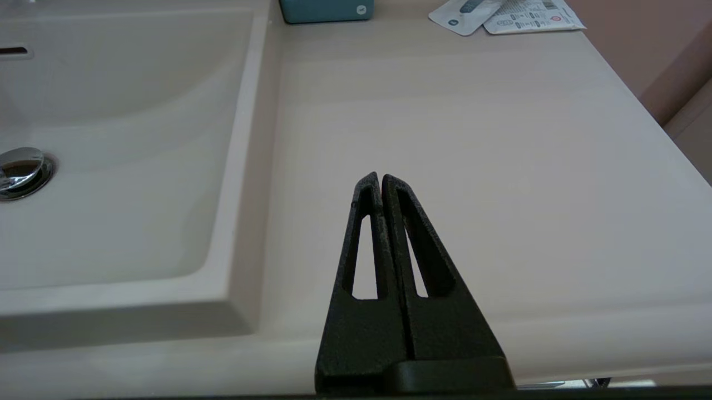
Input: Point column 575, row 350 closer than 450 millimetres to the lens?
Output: Yes.
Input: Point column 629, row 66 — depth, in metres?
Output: Somewhere near 0.633 metres.
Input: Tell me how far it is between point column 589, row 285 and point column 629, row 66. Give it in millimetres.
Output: I get 581 millimetres.
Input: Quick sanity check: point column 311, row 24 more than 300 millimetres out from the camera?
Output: Yes.
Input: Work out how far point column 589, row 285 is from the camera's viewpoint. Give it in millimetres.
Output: 257 millimetres.
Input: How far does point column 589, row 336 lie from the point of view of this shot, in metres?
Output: Depth: 0.237 metres.
